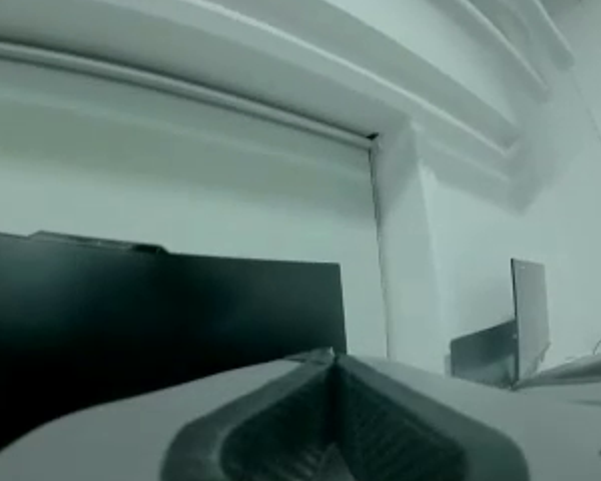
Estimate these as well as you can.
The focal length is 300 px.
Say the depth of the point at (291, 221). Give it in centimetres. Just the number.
84.9
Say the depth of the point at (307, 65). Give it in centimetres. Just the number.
71.6
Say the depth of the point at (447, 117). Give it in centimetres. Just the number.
101.9
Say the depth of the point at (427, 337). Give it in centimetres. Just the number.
80.9
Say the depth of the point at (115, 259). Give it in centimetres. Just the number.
23.7
